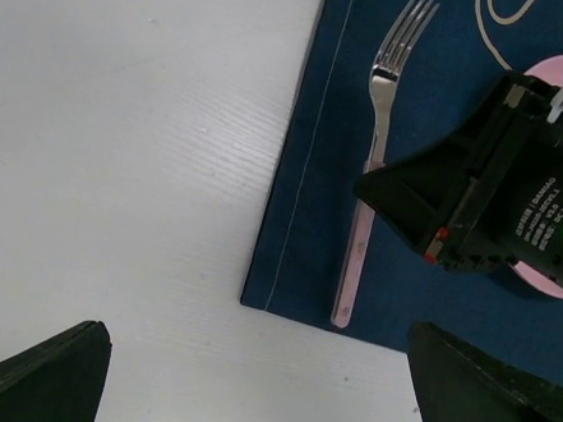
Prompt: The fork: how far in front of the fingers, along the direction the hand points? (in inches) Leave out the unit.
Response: 11.9

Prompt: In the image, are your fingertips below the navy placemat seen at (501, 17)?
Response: yes

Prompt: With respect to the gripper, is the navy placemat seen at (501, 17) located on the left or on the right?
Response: right

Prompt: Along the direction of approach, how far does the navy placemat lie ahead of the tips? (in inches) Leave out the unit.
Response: 13.2

